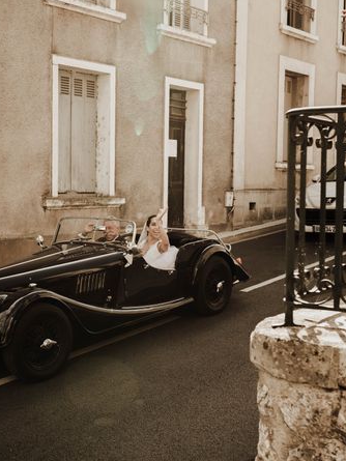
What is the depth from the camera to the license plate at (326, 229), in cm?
1061.7
